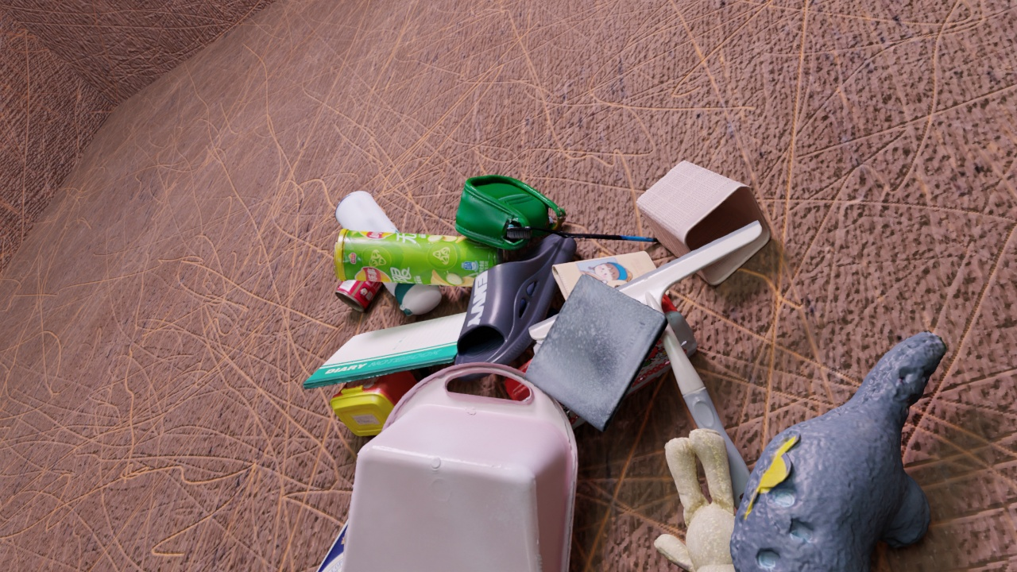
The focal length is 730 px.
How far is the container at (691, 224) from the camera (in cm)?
81.4
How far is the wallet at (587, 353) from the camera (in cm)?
68.0
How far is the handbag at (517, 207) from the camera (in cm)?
96.8
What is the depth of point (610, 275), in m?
0.822
